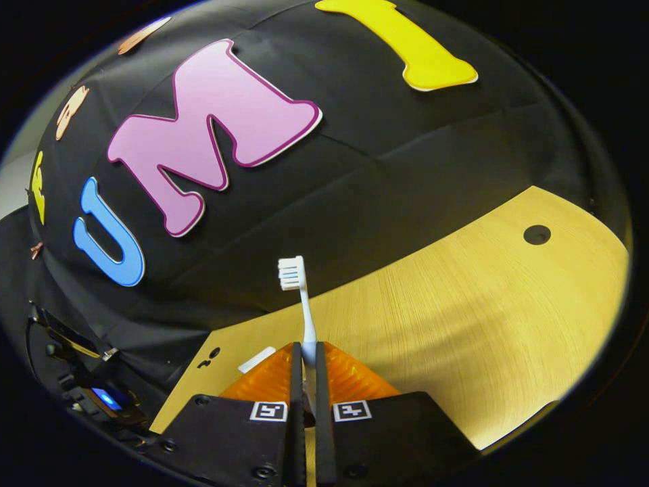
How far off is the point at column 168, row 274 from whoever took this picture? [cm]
I'd estimate 45.4 centimeters.
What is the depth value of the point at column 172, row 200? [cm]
I'd say 33.2 centimeters.
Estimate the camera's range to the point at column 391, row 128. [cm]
26.8 centimeters, roughly.
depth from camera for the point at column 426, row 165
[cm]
Approximately 29.9 centimeters.
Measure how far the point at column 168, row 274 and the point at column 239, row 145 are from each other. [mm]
Straight line: 416 millimeters.
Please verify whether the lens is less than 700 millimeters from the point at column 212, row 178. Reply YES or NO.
YES
